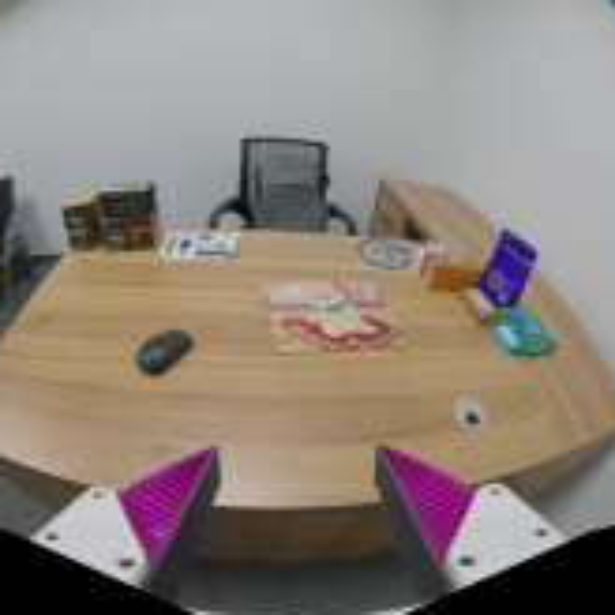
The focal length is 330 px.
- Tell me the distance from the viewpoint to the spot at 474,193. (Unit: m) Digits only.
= 1.5
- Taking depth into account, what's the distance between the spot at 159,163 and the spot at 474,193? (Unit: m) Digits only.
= 1.8
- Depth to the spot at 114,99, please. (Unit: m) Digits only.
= 1.4
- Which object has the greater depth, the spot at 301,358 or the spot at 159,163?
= spot at 159,163
